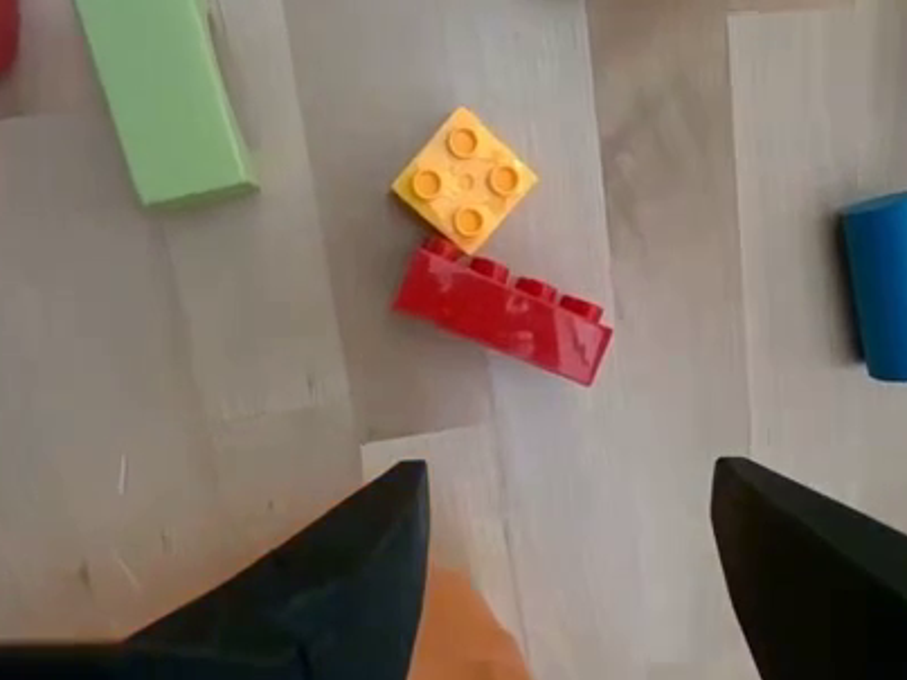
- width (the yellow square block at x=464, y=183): 3.2 centimetres
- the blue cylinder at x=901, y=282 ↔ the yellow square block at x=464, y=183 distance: 14.9 centimetres
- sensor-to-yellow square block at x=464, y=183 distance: 21.9 centimetres
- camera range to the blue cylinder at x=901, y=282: 24.3 centimetres
